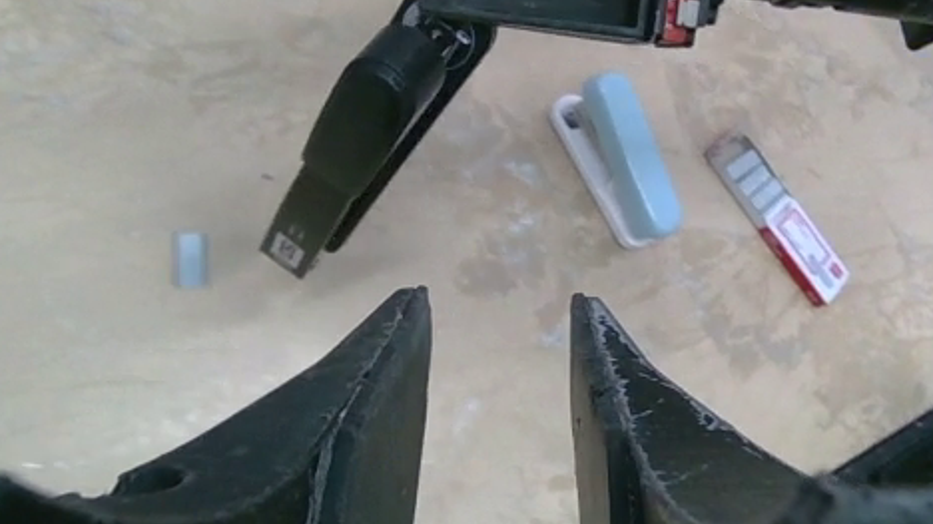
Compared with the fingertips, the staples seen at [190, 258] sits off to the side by 0.160 m left.
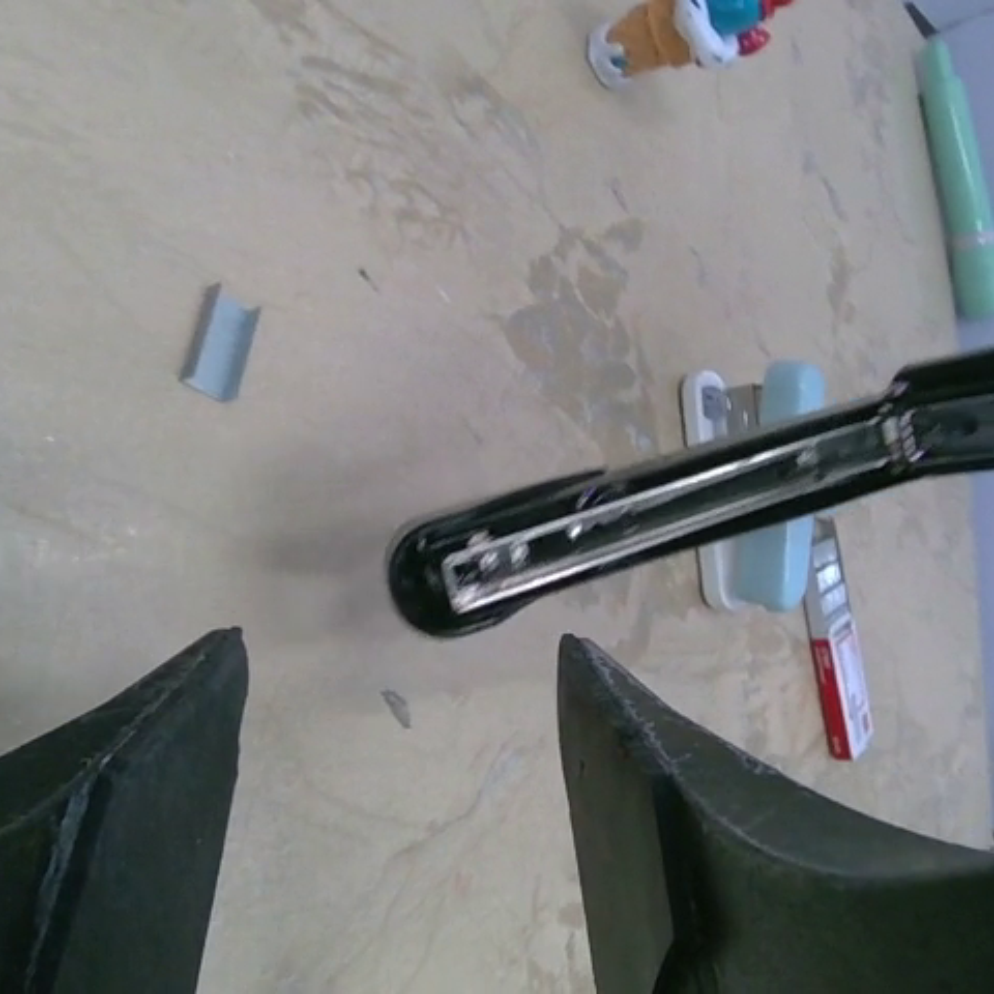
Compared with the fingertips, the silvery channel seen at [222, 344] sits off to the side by 0.048 m left.
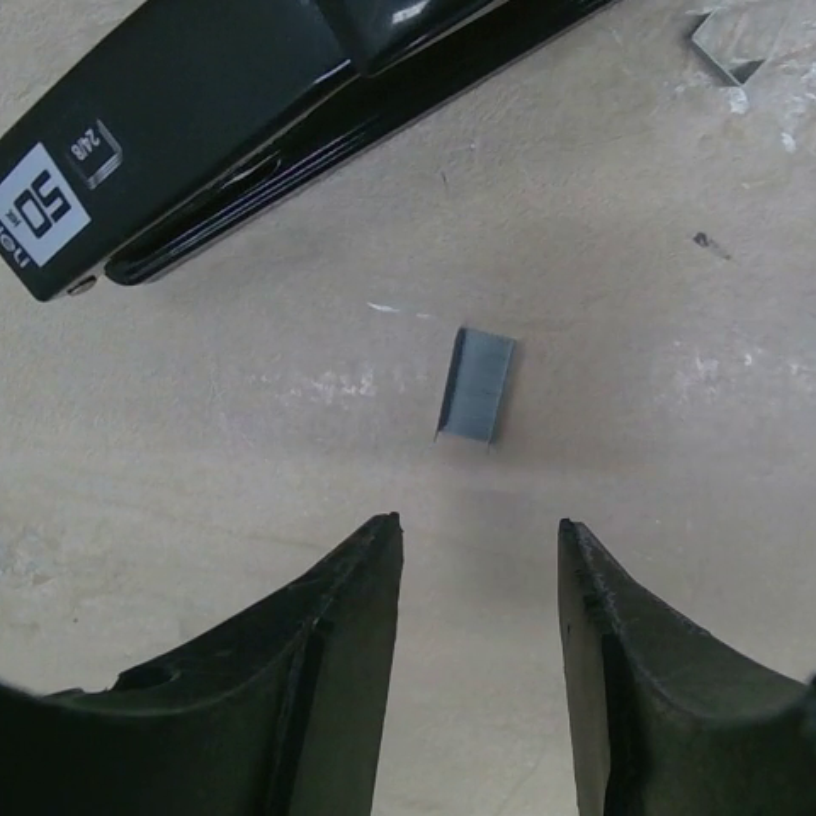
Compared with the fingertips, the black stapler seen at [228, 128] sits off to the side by 0.033 m left.
